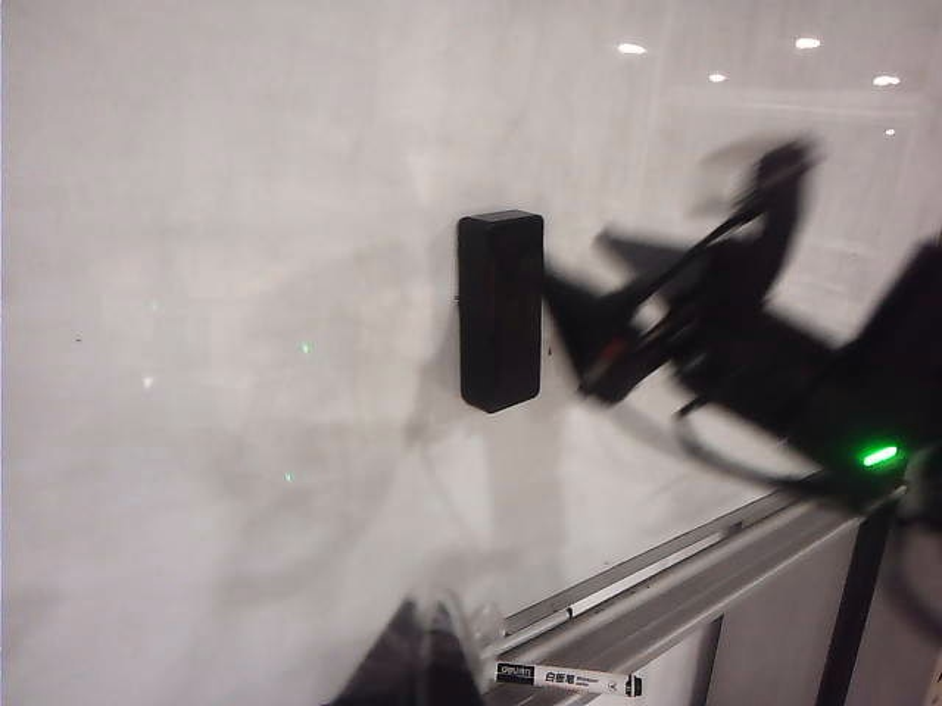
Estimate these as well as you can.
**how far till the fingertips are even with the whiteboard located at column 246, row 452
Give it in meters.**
around 0.227 metres

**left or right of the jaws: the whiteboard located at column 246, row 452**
left

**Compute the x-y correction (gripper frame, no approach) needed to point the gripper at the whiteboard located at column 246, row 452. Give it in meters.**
left 0.122 metres and down 0.144 metres

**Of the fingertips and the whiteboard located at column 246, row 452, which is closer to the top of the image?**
the whiteboard located at column 246, row 452

